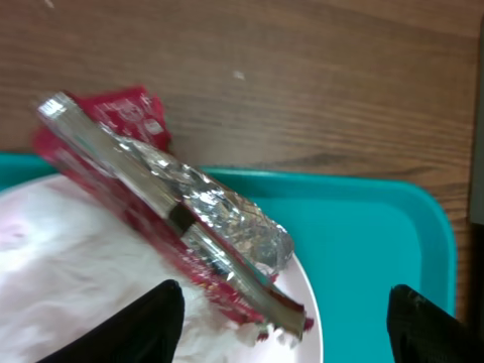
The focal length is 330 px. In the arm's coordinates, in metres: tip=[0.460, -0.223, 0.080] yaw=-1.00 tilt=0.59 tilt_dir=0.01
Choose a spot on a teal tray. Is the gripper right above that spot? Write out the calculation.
Teal tray: pixel (368, 226)
Where the gripper would land: (255, 272)
Error right in the picture ≈ 0.087 m
Error up in the picture ≈ 0.011 m
Picture right, in the arm's axes = (cos(yaw), sin(yaw)) = (cos(-1.00), sin(-1.00)) = (0.540, -0.841)
Picture up, in the arm's axes = (-sin(yaw), cos(yaw)) = (0.841, 0.540)
Move = error right * picture right + error up * picture up = 0.087 * (0.540, -0.841) + 0.011 * (0.841, 0.540) = (0.056, -0.067) m
New position = tip + move = (0.460, -0.223) + (0.056, -0.067) = (0.516, -0.290) m
Distance to move = sqrt(0.056^2 + (-0.067)^2) = 0.087 m
Lined up (within 0.02 m)? 0.087 >= 0.02, so no
